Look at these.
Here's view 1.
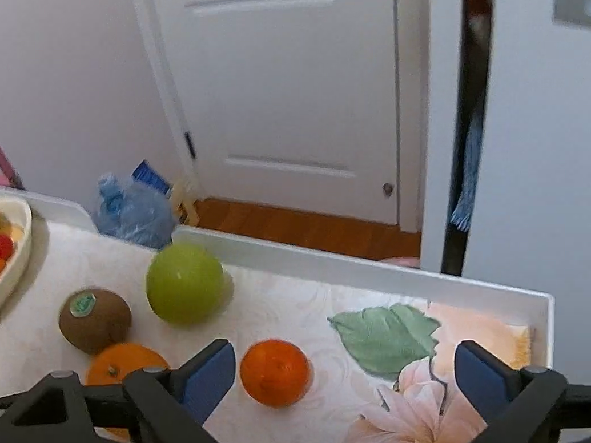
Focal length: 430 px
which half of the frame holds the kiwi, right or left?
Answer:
left
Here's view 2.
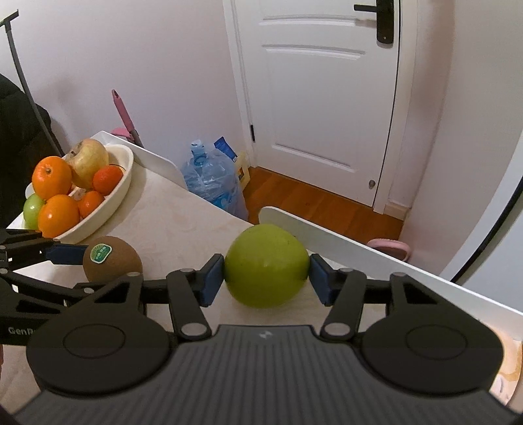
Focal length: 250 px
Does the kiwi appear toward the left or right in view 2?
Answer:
left
